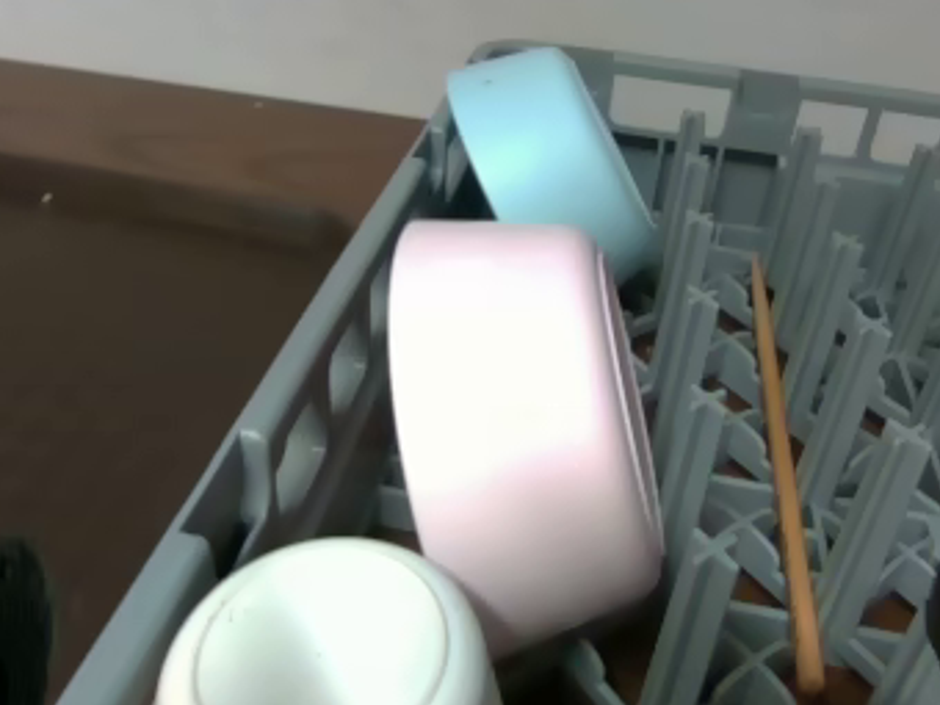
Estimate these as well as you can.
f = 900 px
Operator: how far till the fingertips are even with the cup located at (333, 667)
No need to be exact. Tell me briefly.
Robot: I'd say 4 centimetres.
Operator: What move in the plane normal to the approach direction makes the tool tip face the cup located at (333, 667) head-on? No need to be exact. Tell me briefly.
Robot: 2 centimetres to the left and 5 centimetres down.
